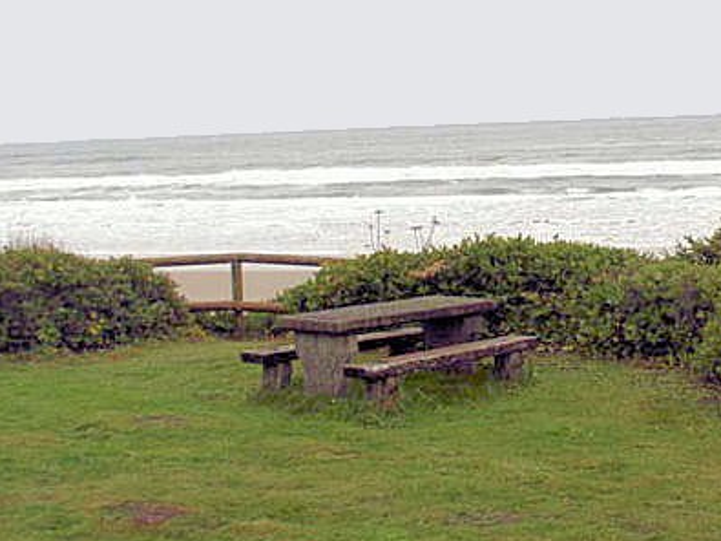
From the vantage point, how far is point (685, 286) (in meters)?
10.9

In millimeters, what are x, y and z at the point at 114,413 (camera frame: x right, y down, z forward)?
(-1560, 916, 9832)

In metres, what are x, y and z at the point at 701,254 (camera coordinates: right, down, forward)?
(2.99, -0.13, 12.76)

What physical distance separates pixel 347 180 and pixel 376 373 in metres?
48.1

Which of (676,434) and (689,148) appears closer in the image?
(676,434)

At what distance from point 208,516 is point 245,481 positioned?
0.70m

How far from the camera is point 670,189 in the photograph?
44788mm

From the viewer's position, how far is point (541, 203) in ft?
133

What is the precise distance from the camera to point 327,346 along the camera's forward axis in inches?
391

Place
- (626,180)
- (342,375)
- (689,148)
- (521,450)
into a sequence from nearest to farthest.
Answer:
1. (521,450)
2. (342,375)
3. (626,180)
4. (689,148)

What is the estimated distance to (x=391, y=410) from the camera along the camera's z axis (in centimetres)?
949

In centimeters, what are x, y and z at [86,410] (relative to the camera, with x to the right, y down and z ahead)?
(-176, 91, 1000)

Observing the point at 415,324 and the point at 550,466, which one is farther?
the point at 415,324

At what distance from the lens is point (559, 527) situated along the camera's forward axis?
6.69m

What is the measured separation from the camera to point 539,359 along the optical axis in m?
11.6

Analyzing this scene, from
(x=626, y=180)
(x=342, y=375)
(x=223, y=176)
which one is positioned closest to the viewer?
(x=342, y=375)

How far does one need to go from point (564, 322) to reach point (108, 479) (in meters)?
5.02

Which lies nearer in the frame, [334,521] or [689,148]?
[334,521]

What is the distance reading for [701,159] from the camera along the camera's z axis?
208 feet

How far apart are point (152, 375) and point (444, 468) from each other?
4049 millimetres

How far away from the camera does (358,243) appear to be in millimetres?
30114

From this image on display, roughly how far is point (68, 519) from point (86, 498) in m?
0.41

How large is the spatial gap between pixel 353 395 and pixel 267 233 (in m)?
24.7
